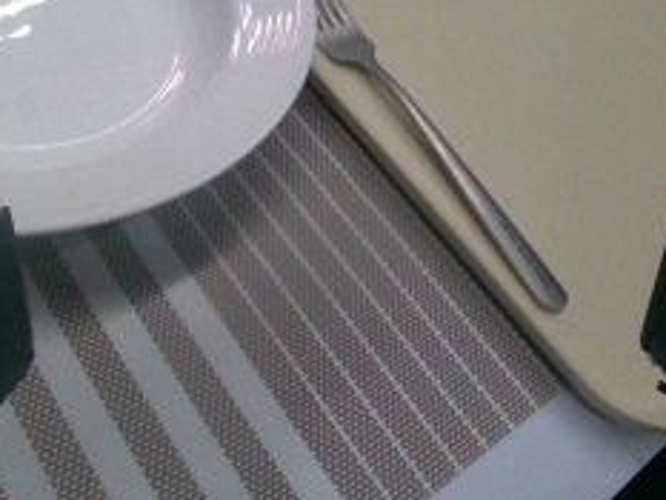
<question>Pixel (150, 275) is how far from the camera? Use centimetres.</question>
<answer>20.5 centimetres</answer>
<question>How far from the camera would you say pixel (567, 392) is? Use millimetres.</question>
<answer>221 millimetres</answer>
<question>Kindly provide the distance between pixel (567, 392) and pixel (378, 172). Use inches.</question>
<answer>4.3 inches</answer>
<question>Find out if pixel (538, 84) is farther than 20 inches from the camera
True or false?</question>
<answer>false</answer>
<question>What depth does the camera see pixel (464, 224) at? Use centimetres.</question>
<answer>24.5 centimetres</answer>
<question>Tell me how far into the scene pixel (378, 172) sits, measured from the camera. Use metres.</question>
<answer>0.253 metres</answer>
